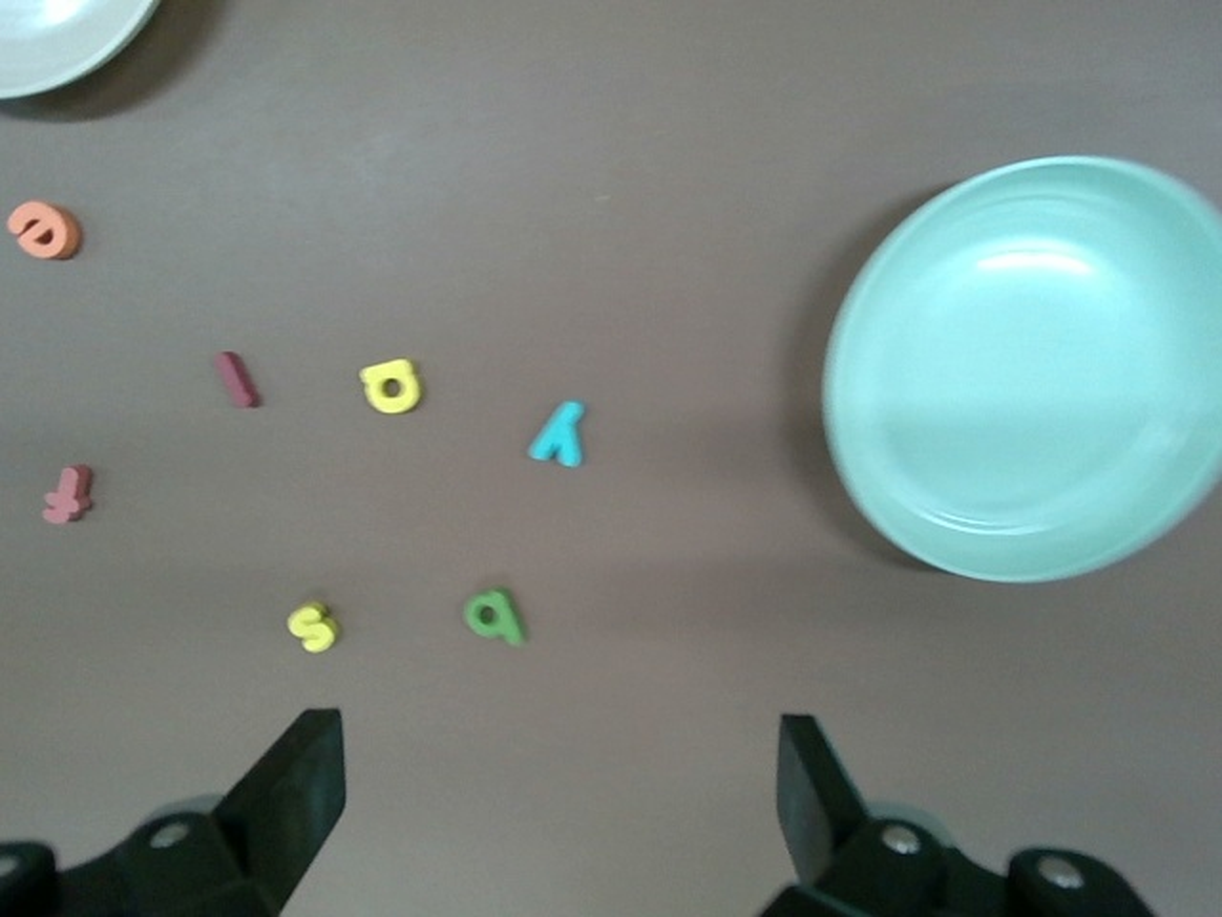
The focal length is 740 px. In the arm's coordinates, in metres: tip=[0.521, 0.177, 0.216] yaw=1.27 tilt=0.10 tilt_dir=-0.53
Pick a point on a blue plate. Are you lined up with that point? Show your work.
Blue plate: pixel (1024, 381)
Spot straight below the gripper: (600, 485)
Error right in the image ≈ 0.211 m
Error up in the image ≈ 0.053 m
Image right, in the arm's axes = (cos(yaw), sin(yaw)) = (cos(1.27), sin(1.27)) = (0.296, 0.955)
Image up, in the arm's axes = (-sin(yaw), cos(yaw)) = (-0.955, 0.296)
Move = error right × image right + error up × image up = 0.211 × (0.296, 0.955) + 0.053 × (-0.955, 0.296) = (0.012, 0.217) m
Goal = tip + move = (0.521, 0.177) + (0.012, 0.217) = (0.533, 0.394) m
Length of the move = √(0.012² + 0.217²) = 0.217 m
Lined up (within 0.02 m)? 0.217 ≥ 0.02, so no
